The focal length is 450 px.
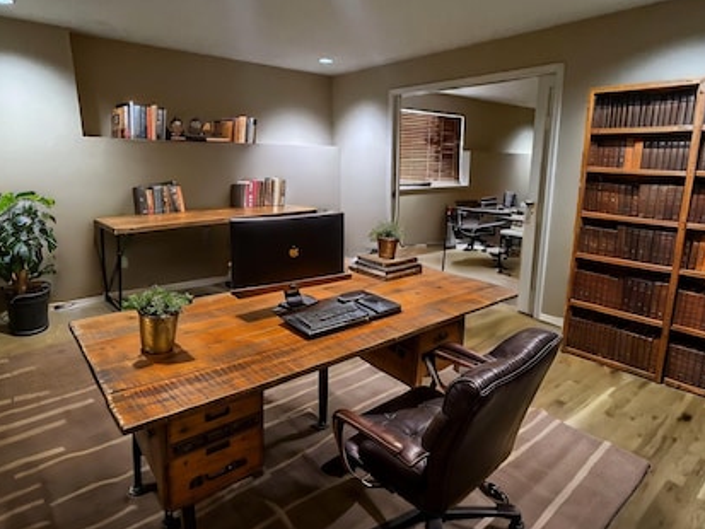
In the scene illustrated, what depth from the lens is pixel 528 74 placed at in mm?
3538

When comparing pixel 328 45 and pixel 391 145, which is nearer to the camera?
pixel 328 45

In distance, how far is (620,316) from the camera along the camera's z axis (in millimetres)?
2949

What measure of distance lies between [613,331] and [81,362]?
3.61 metres

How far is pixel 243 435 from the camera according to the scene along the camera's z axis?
1.55 metres

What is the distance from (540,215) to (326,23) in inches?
91.3

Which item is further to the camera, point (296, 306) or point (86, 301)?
point (86, 301)

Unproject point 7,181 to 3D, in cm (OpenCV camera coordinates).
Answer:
(-271, -66, 364)

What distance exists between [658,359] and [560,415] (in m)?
0.87

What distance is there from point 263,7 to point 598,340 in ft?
10.8

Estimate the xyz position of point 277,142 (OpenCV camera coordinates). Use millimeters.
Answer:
(-863, -1432, 5217)

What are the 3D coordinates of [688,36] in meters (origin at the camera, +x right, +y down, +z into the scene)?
(2.11, -1.43, 2.67)

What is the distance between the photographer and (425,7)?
302 cm

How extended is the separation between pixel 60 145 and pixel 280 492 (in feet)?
11.3

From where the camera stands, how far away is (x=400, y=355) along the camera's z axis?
2116mm

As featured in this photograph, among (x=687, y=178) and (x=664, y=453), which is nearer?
(x=664, y=453)

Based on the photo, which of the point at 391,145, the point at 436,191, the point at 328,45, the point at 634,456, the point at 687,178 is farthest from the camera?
the point at 436,191

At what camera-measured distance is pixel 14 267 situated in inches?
133

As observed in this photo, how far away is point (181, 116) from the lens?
4.55m

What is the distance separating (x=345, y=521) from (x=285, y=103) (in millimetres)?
4566

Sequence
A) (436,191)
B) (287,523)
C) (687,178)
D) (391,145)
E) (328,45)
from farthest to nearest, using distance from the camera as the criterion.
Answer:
(436,191) > (391,145) > (328,45) > (687,178) > (287,523)

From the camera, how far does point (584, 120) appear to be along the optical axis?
10.4ft

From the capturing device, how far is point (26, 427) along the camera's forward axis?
2.39 metres
